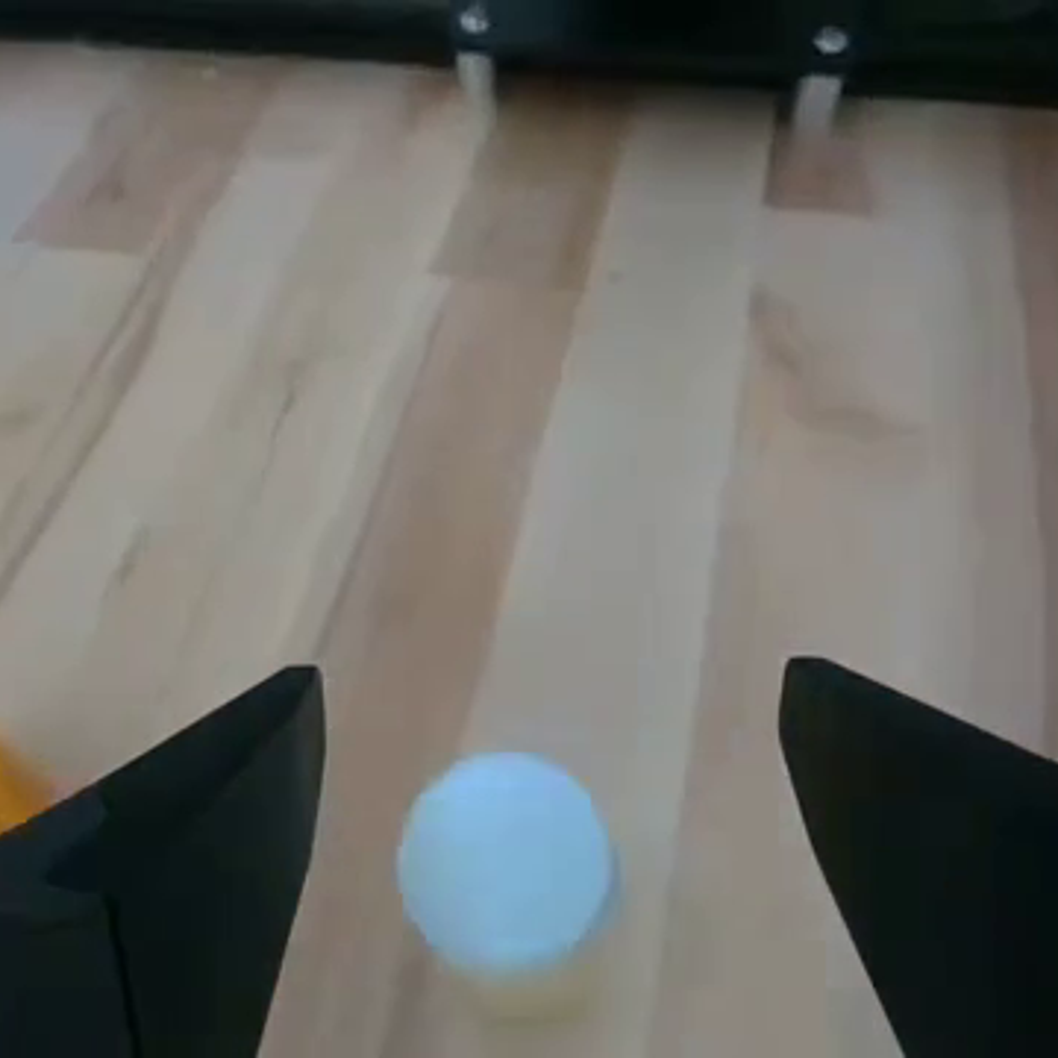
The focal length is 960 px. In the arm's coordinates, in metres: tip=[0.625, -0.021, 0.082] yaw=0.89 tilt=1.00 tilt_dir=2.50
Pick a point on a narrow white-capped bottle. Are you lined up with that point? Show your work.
Narrow white-capped bottle: at (506, 859)
Going straight down, the gripper lands at: (546, 764)
Error right in the image ≈ -0.006 m
Error up in the image ≈ -0.011 m
Image right, in the arm's axes = (cos(yaw), sin(yaw)) = (cos(0.89), sin(0.89)) = (0.629, 0.777)
Image up, in the arm's axes = (-sin(yaw), cos(yaw)) = (-0.777, 0.629)
Move = error right * image right + error up * image up = -0.006 * (0.629, 0.777) + (-0.011) * (-0.777, 0.629) = (0.005, -0.012) m
New position = tip + move = (0.625, -0.021) + (0.005, -0.012) = (0.630, -0.033) m
Length of the move = sqrt(0.005^2 + (-0.012)^2) = 0.013 m
Lined up (within 0.02 m)? 0.013 < 0.02, so yes
